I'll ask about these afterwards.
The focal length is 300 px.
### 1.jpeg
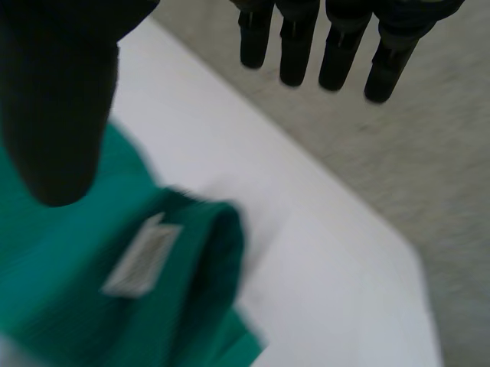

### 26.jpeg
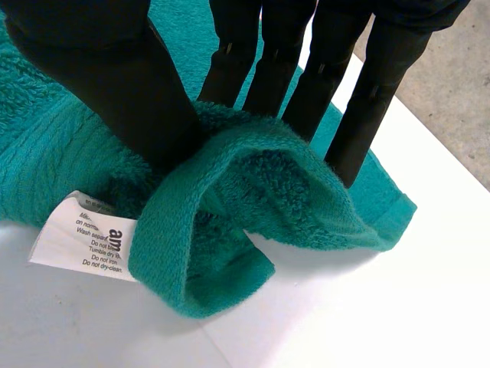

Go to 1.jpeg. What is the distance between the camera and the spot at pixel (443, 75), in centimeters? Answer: 46.0 centimetres
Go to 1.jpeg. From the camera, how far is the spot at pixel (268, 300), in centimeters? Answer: 27.2 centimetres
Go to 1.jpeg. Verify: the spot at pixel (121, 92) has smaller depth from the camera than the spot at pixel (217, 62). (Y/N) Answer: Y
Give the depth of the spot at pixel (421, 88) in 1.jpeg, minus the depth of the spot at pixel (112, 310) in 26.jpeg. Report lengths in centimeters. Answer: 37.3 centimetres
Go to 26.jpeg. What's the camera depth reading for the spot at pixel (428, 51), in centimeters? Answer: 49.3 centimetres
